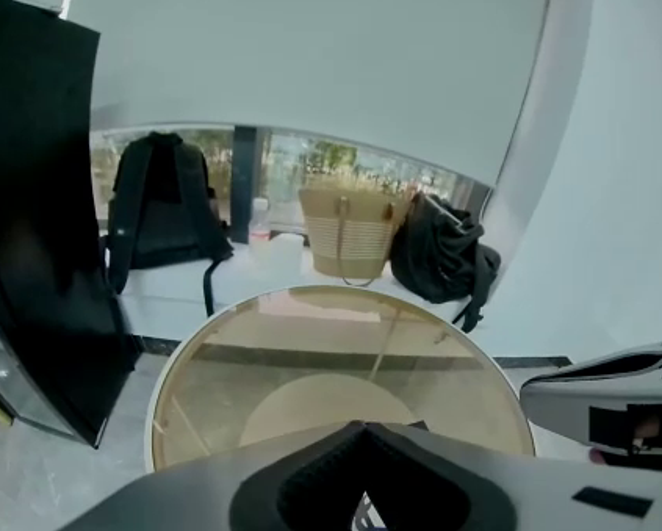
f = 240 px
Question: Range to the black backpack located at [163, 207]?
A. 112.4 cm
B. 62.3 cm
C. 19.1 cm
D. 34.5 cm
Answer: B

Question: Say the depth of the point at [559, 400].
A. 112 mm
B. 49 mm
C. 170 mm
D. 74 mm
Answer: D

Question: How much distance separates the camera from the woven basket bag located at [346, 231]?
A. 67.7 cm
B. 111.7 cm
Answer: A

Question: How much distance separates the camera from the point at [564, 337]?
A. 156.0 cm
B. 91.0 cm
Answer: B

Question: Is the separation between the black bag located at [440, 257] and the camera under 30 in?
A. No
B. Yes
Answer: B

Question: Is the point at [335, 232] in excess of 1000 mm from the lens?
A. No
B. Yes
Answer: A

